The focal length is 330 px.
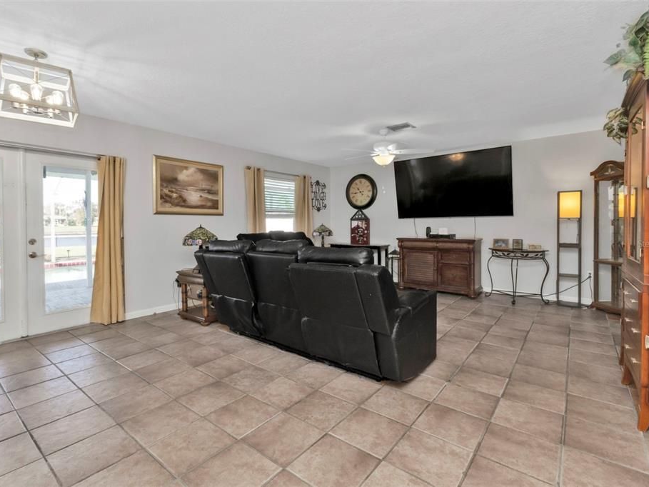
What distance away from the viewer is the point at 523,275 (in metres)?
5.64

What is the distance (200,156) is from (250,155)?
103cm

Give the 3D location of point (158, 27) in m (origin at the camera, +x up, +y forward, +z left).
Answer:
(1.48, 2.25, 1.14)

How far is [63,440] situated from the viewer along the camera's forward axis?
189 cm

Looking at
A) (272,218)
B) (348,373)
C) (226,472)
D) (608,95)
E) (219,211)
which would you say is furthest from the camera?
(272,218)

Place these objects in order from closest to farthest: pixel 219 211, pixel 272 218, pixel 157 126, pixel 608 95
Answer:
pixel 608 95, pixel 157 126, pixel 219 211, pixel 272 218

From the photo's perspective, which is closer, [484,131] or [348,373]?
[348,373]

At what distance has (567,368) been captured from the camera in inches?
114

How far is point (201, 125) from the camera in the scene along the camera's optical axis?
446 cm

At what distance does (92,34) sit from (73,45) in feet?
0.85

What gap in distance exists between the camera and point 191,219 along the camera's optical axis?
5.07 m

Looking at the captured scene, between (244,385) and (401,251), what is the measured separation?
14.1 feet

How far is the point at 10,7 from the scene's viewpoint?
6.56 feet

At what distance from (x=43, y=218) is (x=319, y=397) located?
3.76 m

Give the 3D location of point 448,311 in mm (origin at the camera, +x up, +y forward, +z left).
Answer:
(-956, 4751, -1736)

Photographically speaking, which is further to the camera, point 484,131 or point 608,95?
point 484,131

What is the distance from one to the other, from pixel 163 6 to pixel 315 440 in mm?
2767

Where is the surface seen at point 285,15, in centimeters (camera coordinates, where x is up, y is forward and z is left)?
(149, 216, 25)

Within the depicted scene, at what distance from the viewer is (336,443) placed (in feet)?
6.17

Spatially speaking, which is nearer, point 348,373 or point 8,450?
point 8,450

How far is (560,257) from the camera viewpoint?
5293 mm

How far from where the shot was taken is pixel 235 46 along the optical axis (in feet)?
8.23

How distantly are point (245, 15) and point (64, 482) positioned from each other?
2803mm
